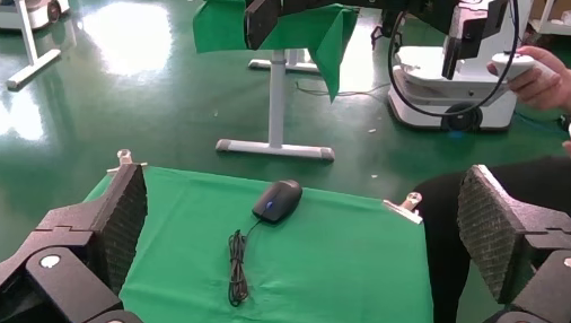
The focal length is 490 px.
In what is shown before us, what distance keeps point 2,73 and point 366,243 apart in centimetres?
347.7

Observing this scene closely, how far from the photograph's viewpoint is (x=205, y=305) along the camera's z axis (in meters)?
0.703

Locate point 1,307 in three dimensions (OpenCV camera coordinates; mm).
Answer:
(-58, 30, 98)

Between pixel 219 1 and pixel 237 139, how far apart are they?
97.9 centimetres

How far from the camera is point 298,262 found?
788 mm

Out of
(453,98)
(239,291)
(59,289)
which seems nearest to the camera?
(59,289)

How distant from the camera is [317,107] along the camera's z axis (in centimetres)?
327.1

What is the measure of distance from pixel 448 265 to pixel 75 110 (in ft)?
9.106

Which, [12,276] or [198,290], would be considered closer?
[12,276]

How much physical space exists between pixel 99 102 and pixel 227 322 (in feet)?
9.256

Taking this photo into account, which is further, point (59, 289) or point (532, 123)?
point (532, 123)

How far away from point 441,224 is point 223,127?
2253 mm

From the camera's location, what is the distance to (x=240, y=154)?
9.128 feet

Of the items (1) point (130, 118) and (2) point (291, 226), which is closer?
(2) point (291, 226)

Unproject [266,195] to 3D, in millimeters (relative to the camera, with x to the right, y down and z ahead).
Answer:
(-34, 62, 884)

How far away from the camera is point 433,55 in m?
3.298

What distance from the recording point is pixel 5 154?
8.624 ft

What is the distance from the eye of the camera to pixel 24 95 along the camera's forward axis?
10.485ft

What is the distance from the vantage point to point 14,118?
2.950 metres

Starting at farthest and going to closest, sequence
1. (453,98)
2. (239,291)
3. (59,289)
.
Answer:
1. (453,98)
2. (239,291)
3. (59,289)

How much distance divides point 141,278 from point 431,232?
0.516 meters

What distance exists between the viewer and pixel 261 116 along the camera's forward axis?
10.327 feet

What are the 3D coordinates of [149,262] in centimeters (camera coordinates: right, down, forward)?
(-21.3, 15.8, 76.3)
